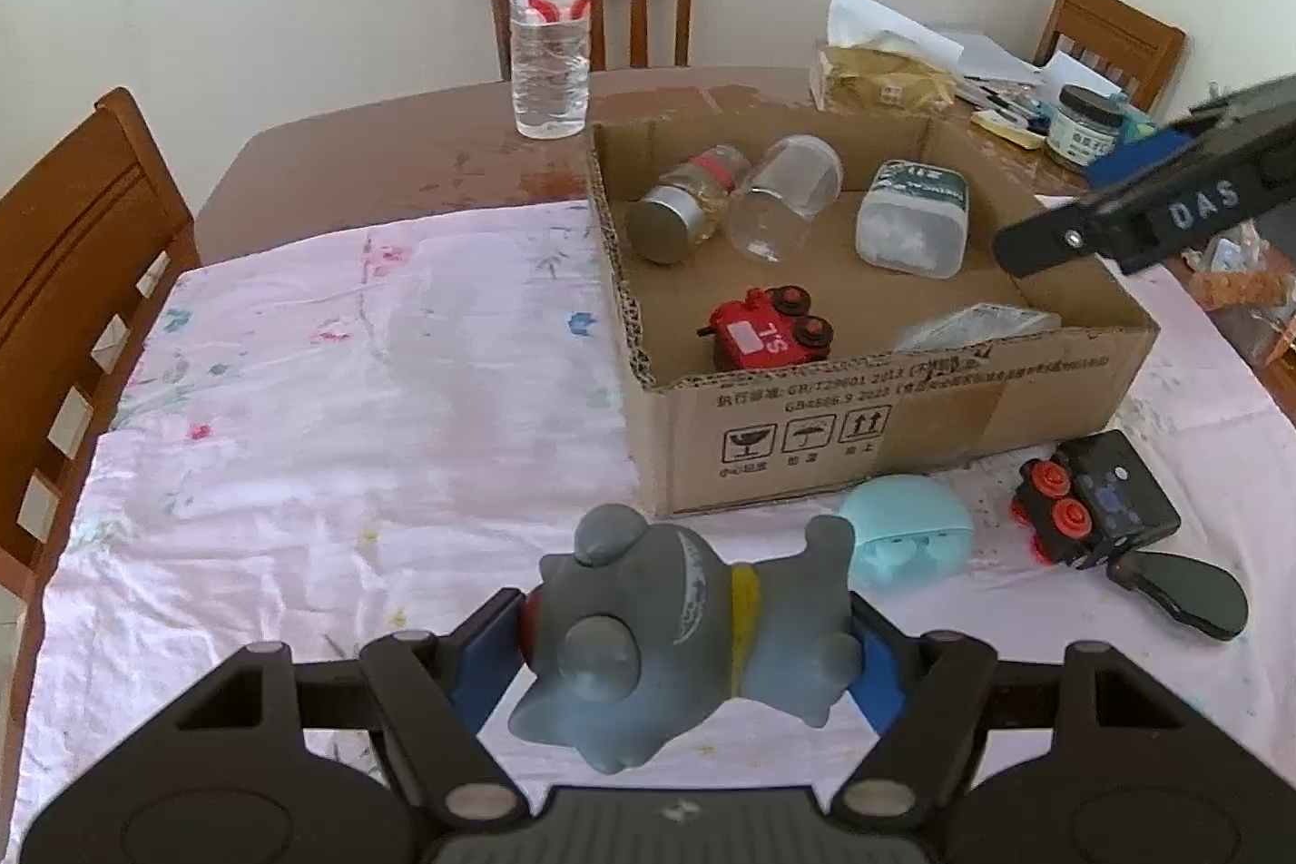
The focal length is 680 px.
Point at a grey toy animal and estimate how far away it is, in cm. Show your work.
Location: (640, 633)
Endpoints: (522, 633), (860, 652)
Apparent span = √((860 − 522)² + (652 − 633)²) = 339 px
True span ≈ 6.5 cm
Distance from the camera = focal length × true span ÷ apparent span = 680 × 6.5 ÷ 339 = 13.0 cm
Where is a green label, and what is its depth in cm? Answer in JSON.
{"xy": [927, 181], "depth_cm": 37.1}
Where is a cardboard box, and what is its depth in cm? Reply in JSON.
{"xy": [851, 416], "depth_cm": 25.1}
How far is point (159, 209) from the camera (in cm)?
43.1
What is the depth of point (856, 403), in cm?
24.7
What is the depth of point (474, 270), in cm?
38.1
